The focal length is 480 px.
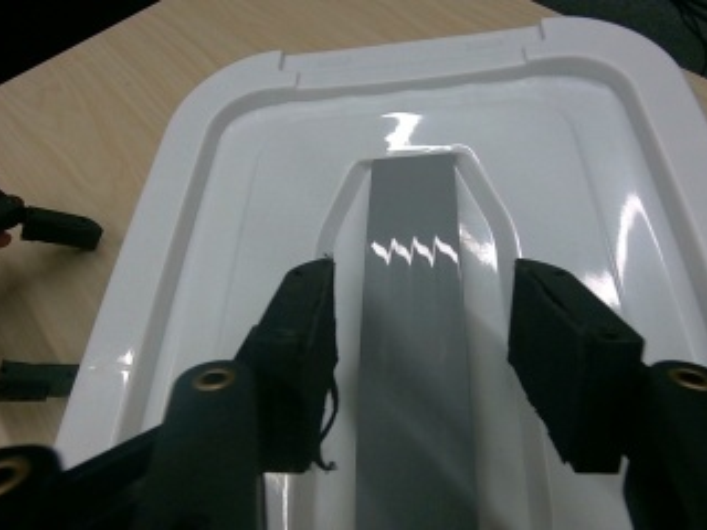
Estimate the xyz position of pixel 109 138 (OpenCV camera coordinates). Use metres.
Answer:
(-0.186, -0.097, 0.379)

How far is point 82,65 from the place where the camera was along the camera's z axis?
1.428 ft

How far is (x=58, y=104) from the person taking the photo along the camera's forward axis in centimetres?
40.9

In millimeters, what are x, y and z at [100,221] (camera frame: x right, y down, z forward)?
(-171, -29, 335)

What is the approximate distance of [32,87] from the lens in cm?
42.8

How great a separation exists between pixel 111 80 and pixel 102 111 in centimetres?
3.9

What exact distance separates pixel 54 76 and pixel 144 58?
0.264ft

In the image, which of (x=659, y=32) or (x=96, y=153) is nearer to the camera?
(x=96, y=153)

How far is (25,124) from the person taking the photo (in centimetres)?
40.1

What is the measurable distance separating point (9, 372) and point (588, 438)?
0.262m

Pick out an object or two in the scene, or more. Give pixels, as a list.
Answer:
- grey handle (418, 332)

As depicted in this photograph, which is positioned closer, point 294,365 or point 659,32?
point 294,365

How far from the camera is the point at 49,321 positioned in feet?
0.985

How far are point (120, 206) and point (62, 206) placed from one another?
4.4 centimetres

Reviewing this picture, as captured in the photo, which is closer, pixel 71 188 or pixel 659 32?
pixel 71 188

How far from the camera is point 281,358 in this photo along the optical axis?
0.233 feet

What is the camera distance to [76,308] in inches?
11.89

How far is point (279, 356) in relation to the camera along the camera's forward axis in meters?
0.071
